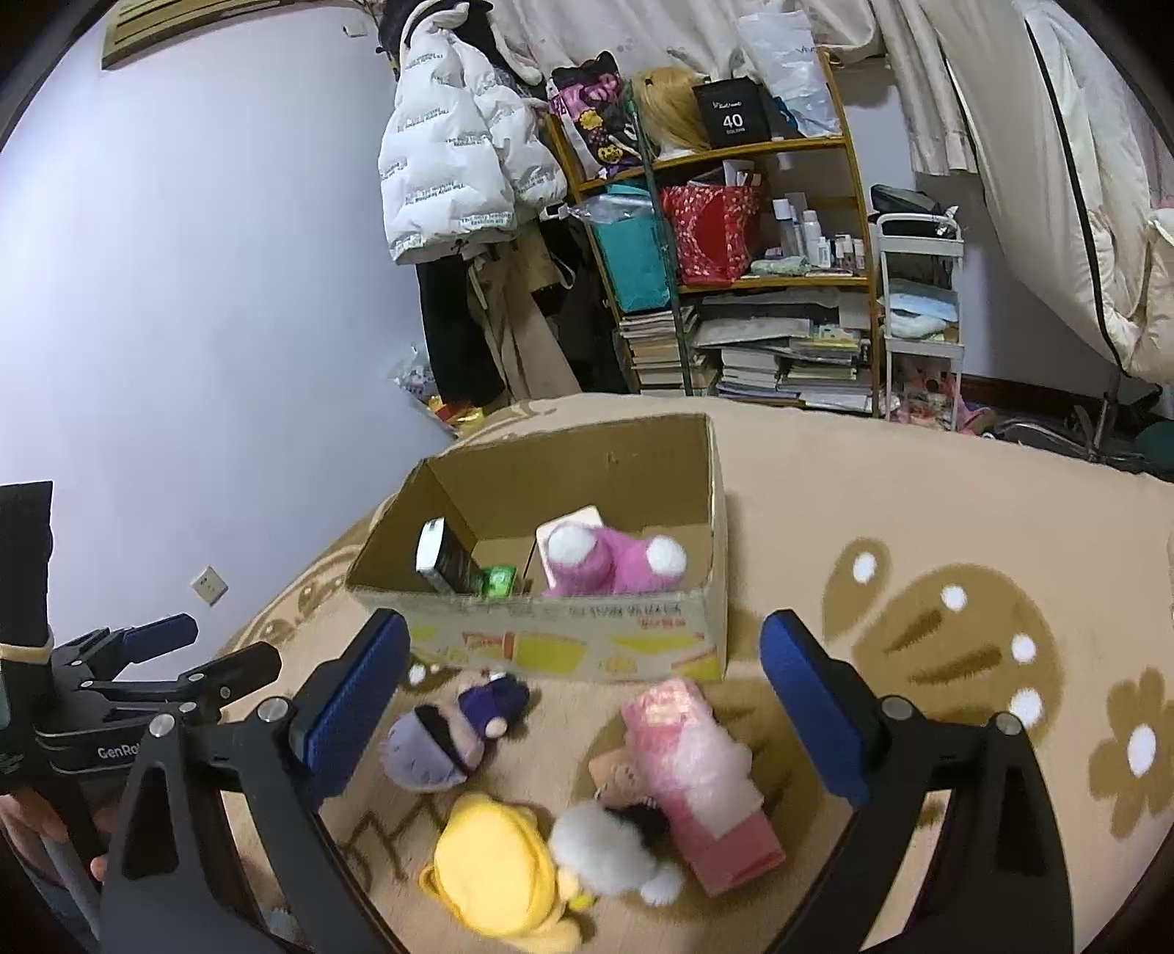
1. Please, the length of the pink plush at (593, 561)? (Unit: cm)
6.2 cm
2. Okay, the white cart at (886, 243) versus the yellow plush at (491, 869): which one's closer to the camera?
the yellow plush
